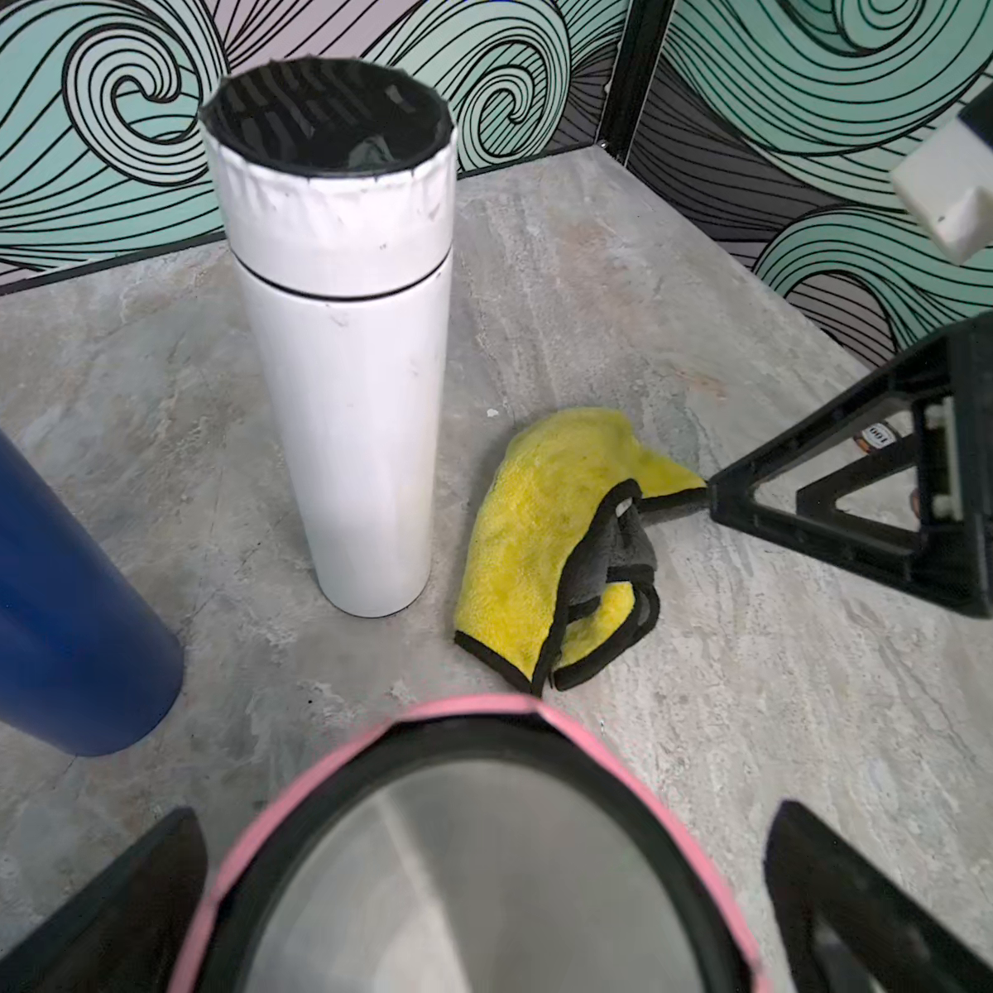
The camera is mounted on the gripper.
What is the forward (approach-axis) distance from the jaw tips to the cloth located at (558, 602)?
(A) 3.5 inches
(B) 6.8 inches
(B)
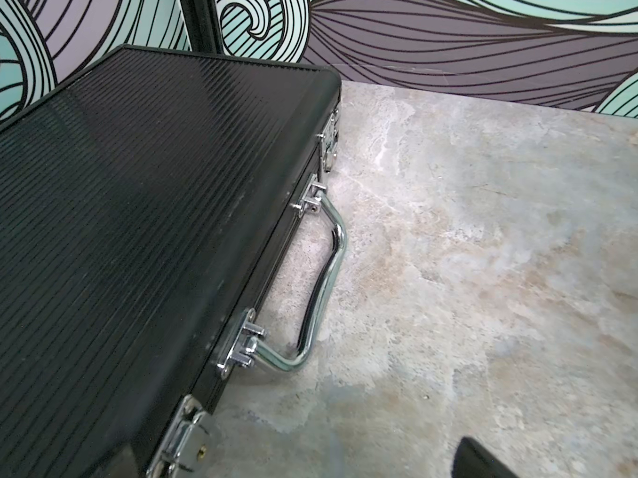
What is the forward (approach-axis) distance from the jaw tips to the black case located at (53, 278)?
(A) 1.3 inches
(B) 2.5 inches
(B)
